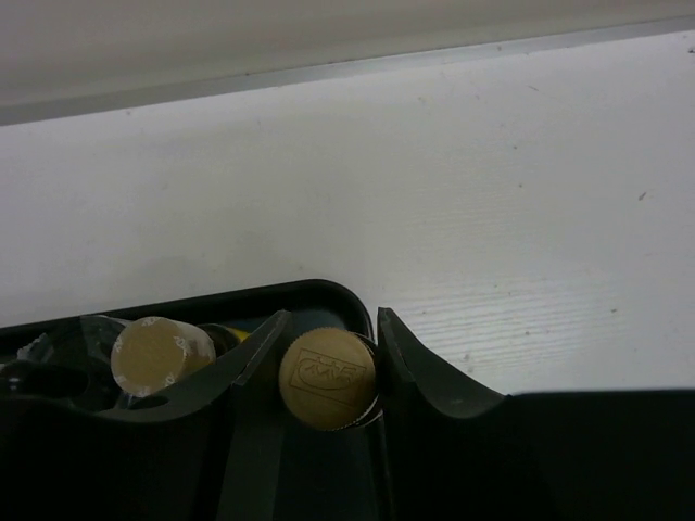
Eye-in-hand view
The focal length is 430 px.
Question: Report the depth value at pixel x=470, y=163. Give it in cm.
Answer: 32.7 cm.

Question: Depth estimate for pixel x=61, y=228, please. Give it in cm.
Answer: 33.8 cm.

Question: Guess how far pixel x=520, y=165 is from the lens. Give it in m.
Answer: 0.323 m.

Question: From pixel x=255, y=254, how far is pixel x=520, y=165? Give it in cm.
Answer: 21.1 cm.

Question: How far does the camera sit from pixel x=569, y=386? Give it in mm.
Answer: 276 mm.

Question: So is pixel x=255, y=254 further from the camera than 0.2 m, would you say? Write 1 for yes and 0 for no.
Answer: 1

